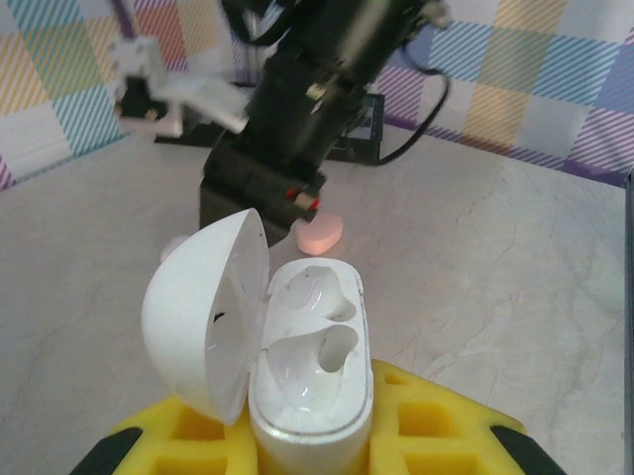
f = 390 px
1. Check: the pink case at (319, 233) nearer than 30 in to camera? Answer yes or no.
Yes
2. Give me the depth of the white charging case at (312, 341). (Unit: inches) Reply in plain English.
The depth of the white charging case at (312, 341) is 2.7 in.
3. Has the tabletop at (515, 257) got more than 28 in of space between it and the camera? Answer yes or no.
No
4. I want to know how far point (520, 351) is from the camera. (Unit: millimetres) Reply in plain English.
From where the picture was taken, point (520, 351) is about 337 mm away.
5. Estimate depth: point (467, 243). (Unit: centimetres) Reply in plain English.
Point (467, 243) is at a depth of 44.7 cm.
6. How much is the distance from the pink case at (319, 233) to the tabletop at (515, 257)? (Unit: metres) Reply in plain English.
The actual distance between the pink case at (319, 233) and the tabletop at (515, 257) is close to 0.221 m.
